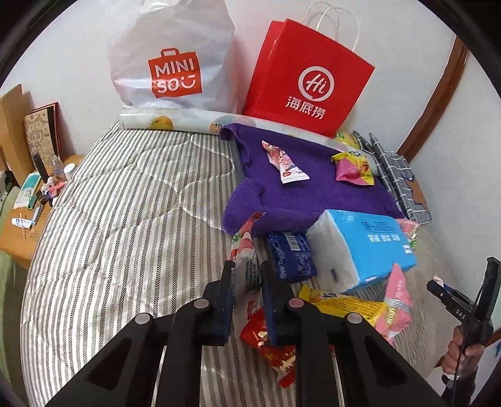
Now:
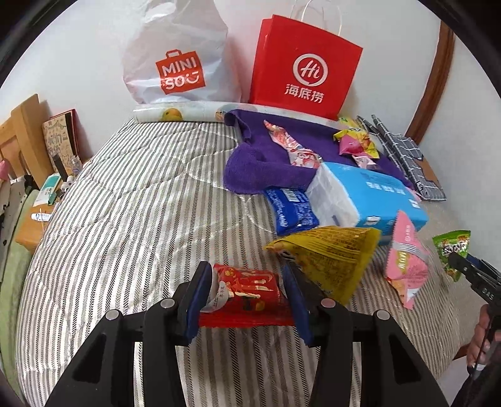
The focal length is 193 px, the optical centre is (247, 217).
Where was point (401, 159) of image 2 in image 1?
[394, 183]
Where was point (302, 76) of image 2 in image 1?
[307, 89]
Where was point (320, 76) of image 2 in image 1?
[325, 91]
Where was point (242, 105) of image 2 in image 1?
[240, 118]
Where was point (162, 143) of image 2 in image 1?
[150, 160]
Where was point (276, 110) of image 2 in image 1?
[275, 126]
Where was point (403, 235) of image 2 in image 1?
[394, 290]
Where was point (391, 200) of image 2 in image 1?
[388, 252]
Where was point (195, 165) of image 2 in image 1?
[189, 195]
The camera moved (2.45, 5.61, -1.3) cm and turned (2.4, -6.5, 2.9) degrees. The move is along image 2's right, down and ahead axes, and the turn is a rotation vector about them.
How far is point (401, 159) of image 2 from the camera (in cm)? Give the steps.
In image 1: (394, 183)
Lens distortion: too large to triangulate
Depth by eye ~ 36.2 cm
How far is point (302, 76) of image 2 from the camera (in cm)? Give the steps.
In image 1: (307, 89)
Lens distortion: too large to triangulate
Depth by eye ~ 33.8 cm
